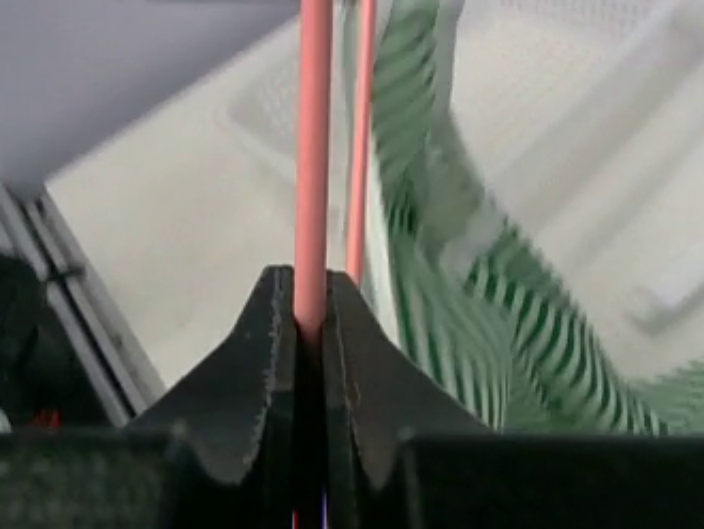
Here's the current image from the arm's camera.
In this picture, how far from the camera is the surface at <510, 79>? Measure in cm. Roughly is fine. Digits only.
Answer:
76
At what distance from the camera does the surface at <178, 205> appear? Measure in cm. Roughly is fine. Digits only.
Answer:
79
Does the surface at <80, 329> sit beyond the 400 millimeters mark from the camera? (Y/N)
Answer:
Y
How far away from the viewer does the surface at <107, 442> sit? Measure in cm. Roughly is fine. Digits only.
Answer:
4
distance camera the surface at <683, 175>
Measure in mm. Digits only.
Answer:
647
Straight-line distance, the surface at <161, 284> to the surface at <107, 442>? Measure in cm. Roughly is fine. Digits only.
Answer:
71
